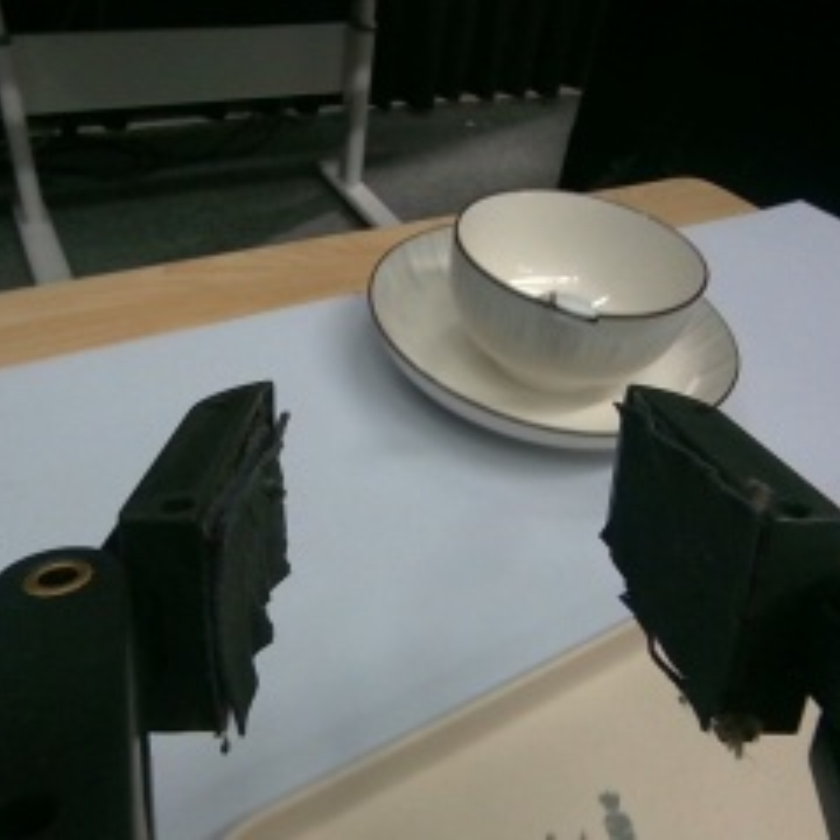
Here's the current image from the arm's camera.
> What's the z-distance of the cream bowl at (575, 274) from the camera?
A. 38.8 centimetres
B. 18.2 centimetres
A
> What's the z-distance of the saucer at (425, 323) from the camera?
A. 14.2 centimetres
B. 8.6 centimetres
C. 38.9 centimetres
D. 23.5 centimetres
C
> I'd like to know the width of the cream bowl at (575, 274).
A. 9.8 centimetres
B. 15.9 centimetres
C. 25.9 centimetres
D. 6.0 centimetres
A
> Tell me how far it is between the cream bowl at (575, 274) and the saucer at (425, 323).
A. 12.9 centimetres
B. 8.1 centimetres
B
